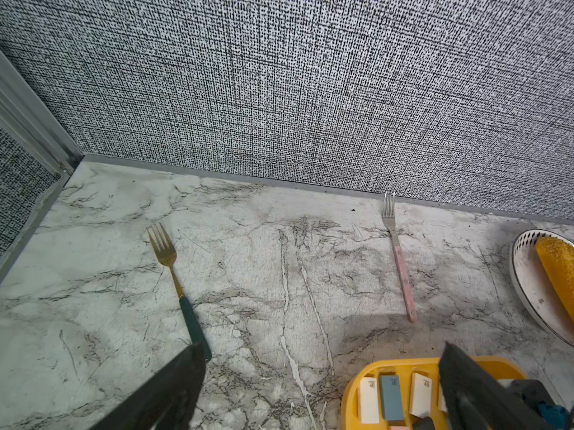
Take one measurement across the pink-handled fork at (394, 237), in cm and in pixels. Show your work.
Actual size: about 21.5 cm
Edges: (385, 193), (411, 321)
Apparent size = sqrt((411 - 385)^2 + (321 - 193)^2) = 131 px
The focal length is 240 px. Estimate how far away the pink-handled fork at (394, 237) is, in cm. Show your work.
Distance from the camera = focal length * actual size / apparent size = 240 * 21.5 / 131 = 39.4 cm
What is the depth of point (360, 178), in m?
0.470
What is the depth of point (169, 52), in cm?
30.7
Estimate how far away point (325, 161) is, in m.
0.441
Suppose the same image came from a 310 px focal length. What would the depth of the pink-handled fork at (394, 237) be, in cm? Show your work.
Distance from the camera = focal length * actual size / apparent size = 310 * 21.5 / 131 = 50.9 cm
